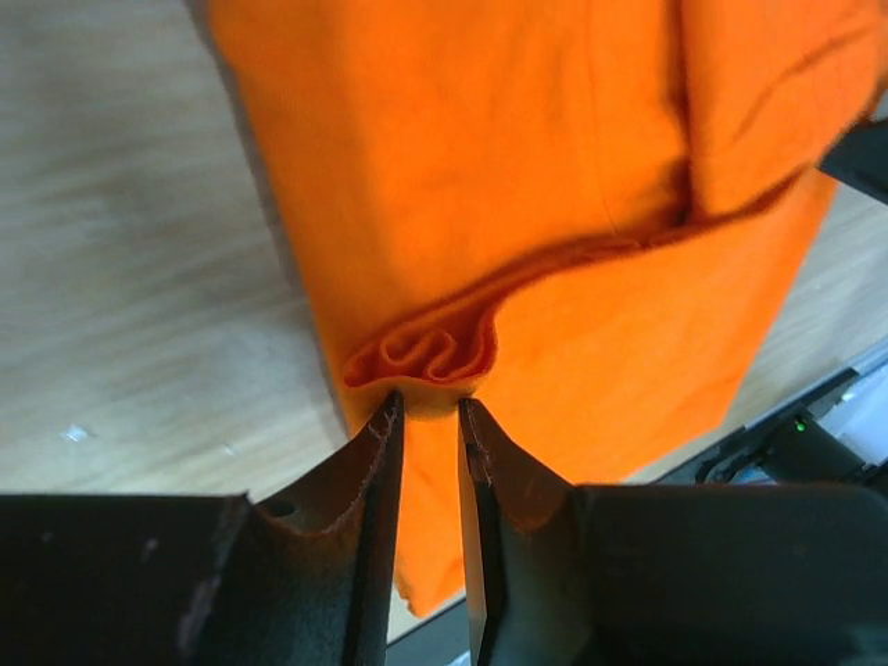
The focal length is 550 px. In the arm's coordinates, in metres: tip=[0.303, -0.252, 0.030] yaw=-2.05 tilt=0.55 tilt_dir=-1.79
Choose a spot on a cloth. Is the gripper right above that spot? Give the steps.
Cloth: at (552, 207)
Spot straight below the gripper: (433, 402)
Gap right in the image ≈ 0.045 m
Gap up in the image ≈ 0.042 m
Image right, in the arm's axes = (cos(yaw), sin(yaw)) = (cos(-2.05), sin(-2.05)) = (-0.461, -0.887)
Image up, in the arm's axes = (-sin(yaw), cos(yaw)) = (0.887, -0.461)
Move = gap right · image right + gap up · image up = 0.045 · (-0.461, -0.887) + 0.042 · (0.887, -0.461) = (0.017, -0.059) m
Target = tip + move = (0.303, -0.252) + (0.017, -0.059) = (0.320, -0.311) m
Distance to move = √(0.017² + (-0.059)²) = 0.061 m
Lined up (within 0.02 m)? 0.061 ≥ 0.02, so no
